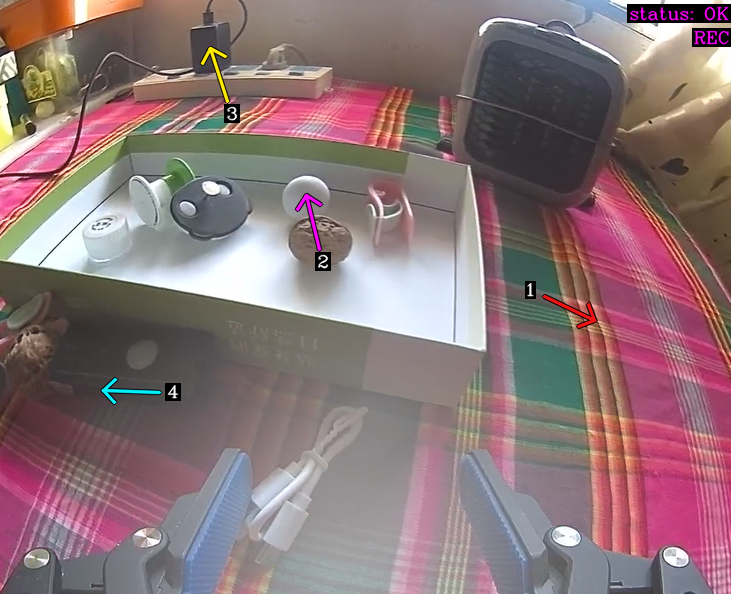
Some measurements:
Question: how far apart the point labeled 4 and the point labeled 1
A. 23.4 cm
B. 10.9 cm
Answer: A. 23.4 cm

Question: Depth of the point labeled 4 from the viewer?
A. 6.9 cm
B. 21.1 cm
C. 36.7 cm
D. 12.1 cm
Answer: D. 12.1 cm

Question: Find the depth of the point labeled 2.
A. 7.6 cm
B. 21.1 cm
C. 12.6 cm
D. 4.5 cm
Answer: B. 21.1 cm

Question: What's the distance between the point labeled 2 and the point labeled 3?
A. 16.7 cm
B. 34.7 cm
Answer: B. 34.7 cm

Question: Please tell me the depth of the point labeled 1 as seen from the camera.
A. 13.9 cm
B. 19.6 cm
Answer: B. 19.6 cm

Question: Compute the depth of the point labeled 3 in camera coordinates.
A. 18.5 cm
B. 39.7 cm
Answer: B. 39.7 cm

